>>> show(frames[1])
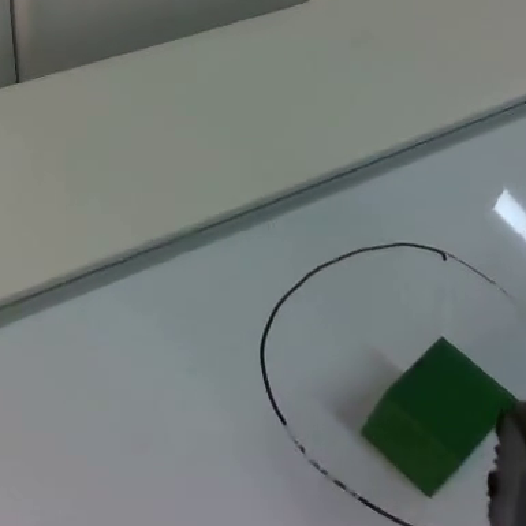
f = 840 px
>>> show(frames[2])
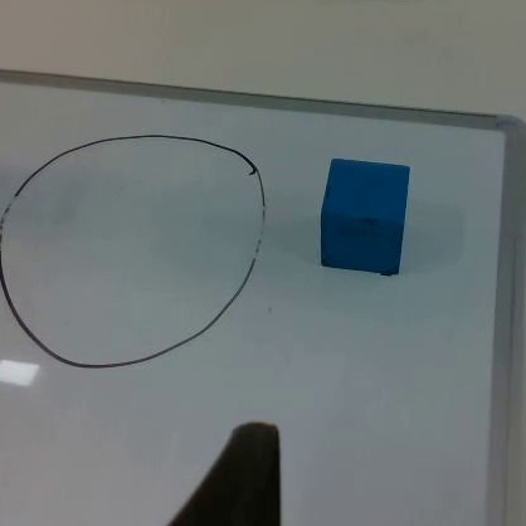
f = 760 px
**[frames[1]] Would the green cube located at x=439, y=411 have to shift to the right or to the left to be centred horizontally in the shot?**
left

